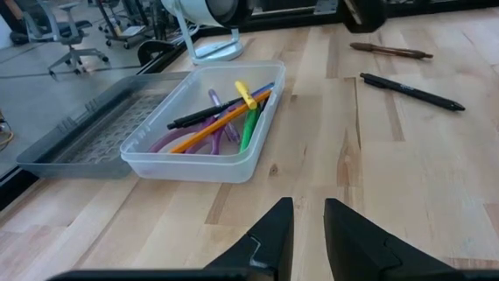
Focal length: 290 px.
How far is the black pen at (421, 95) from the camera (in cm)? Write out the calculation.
Actual size ≈ 13.9 cm
Endpoints: (360, 76), (464, 109)
Apparent size = √((464 - 360)² + (109 - 76)²) = 109 px
Distance from the camera = focal length × actual size / apparent size = 290 × 13.9 / 109 = 37.0 cm
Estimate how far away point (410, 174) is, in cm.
24.9
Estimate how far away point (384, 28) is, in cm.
54.0
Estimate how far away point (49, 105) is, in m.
2.530
